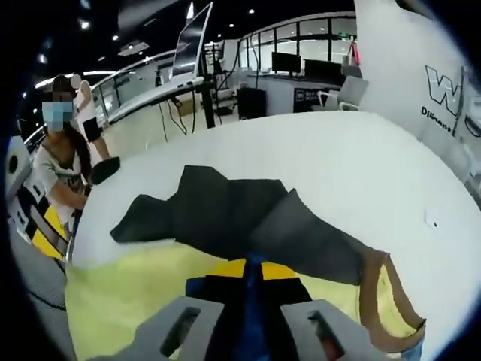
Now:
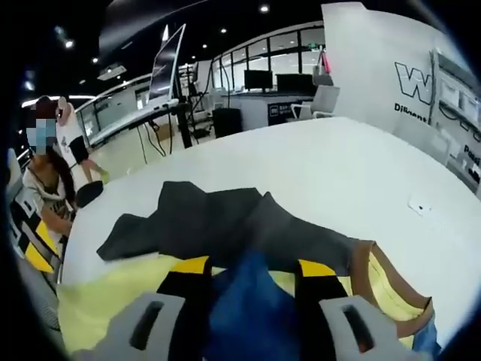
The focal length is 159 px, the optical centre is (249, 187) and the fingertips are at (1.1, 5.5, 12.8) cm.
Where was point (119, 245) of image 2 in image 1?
[134, 228]
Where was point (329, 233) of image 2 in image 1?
[347, 239]
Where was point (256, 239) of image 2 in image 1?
[277, 236]
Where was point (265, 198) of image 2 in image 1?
[290, 195]
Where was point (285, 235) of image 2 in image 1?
[306, 235]
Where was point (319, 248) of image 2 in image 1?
[335, 253]
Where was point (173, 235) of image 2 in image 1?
[191, 222]
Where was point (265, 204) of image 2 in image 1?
[290, 200]
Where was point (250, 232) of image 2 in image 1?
[272, 227]
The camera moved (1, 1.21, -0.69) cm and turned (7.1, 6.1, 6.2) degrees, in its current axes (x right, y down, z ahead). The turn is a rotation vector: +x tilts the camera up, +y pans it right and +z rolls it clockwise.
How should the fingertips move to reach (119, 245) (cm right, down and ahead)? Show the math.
Same point in image 1: (134, 228)
Lens distortion: too large to triangulate
Estimated depth ≈ 13.9 cm
Right of the camera ≈ -16.1 cm
Down from the camera ≈ 7.2 cm
Offset = (right, down, depth) − fingertips = (-16.1, 7.2, 13.9) − (1.1, 5.5, 12.8) = (-17.2, 1.7, 1.1) cm
Between the fingers? no
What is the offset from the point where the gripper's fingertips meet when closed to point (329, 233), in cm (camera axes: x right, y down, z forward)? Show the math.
Same point in image 1: (347, 239)
Lens distortion: too large to triangulate
Estimated depth ≈ 14.9 cm
Right of the camera ≈ 8.6 cm
Down from the camera ≈ 4.9 cm
Offset = (right, down, depth) − fingertips = (8.6, 4.9, 14.9) − (1.1, 5.5, 12.8) = (7.5, -0.6, 2.1) cm
Between the fingers? no
